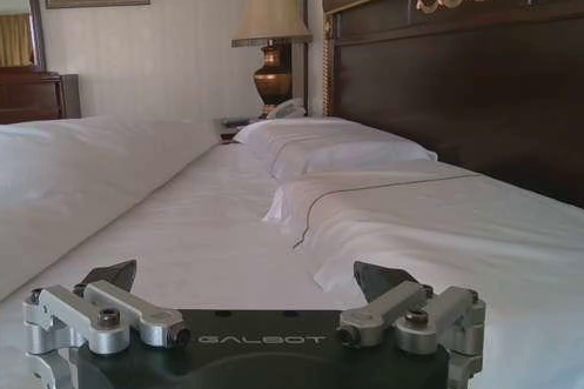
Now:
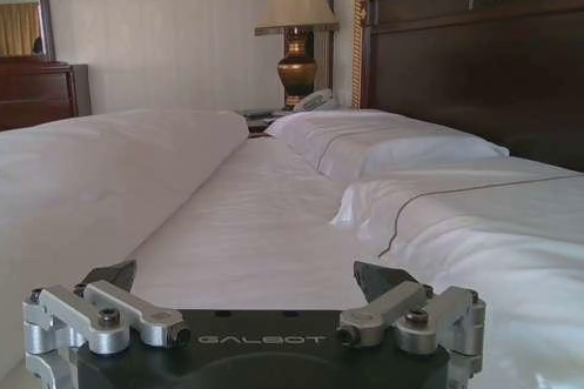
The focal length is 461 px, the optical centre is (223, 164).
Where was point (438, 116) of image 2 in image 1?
[388, 124]
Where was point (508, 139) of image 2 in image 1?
[441, 145]
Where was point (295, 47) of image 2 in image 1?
[270, 58]
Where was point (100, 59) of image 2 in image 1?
[90, 69]
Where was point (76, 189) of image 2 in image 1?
[24, 187]
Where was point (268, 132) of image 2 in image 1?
[236, 138]
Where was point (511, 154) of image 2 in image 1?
[438, 159]
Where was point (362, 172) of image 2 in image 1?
[303, 174]
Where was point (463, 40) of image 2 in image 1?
[405, 53]
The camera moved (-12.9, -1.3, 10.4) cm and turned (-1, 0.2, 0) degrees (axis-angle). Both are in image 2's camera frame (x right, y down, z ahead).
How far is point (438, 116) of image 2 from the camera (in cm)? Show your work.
Match in image 1: (388, 124)
Lens distortion: small
With the camera's turn undone = (388, 124) rotated by (1, -0.2, 0) degrees = (386, 116)
Disparity in x = 386 − 438 = -52 px
Pixels from centre = 386 − 223 = 163 px
Depth = (focal length × move right − pixels from centre × move ahead) / disparity = (461 × (-12.9) − 163 × 10.4) / (-52) = (-5946.9 − 1695.2) / (-52) = -7642.1 / (-52) = 147.0 cm
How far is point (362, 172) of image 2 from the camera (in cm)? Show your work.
Match in image 1: (303, 174)
Lens distortion: small
With the camera's turn undone = (303, 174) rotated by (1, -0.2, 0) degrees = (301, 166)
Disparity in x = 301 − 362 = -61 px
Pixels from centre = 301 − 223 = 78 px
Depth = (focal length × move right − pixels from centre × move ahead) / disparity = (461 × (-12.9) − 78 × 10.4) / (-61) = (-5946.9 − 811.2) / (-61) = -6758.1 / (-61) = 110.8 cm
